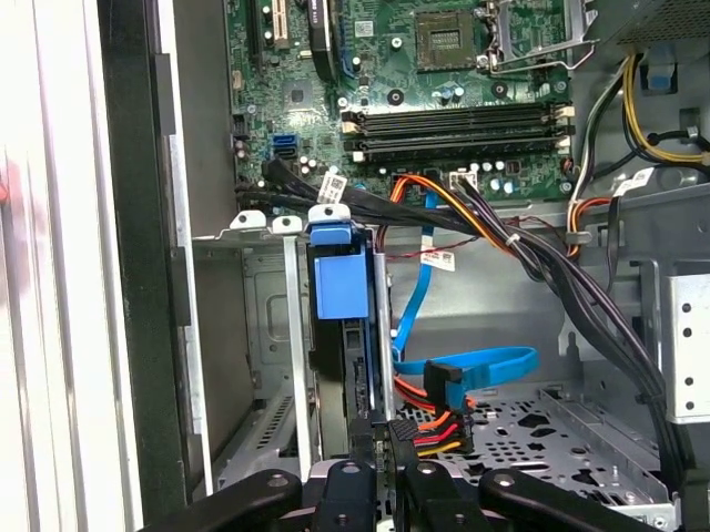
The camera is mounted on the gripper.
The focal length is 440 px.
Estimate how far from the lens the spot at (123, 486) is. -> 36.0cm
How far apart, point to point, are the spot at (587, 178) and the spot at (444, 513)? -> 29.2cm
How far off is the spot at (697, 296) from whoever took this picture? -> 17.7cm
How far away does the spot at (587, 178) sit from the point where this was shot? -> 31.3cm
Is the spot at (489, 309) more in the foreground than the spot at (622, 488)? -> no
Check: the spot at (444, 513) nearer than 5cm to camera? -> no
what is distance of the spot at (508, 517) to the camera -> 10.1cm
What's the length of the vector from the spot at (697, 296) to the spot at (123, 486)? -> 41.2cm
